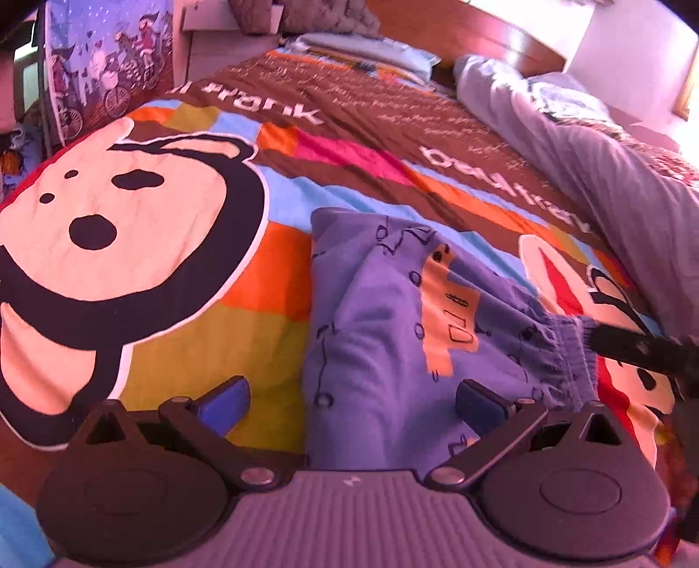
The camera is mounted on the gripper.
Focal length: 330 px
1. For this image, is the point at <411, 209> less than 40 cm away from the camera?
yes
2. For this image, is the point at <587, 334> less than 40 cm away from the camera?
yes
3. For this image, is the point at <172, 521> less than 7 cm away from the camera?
yes
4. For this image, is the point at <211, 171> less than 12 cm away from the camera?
no
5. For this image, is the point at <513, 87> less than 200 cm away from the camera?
yes
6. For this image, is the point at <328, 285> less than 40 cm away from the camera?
yes
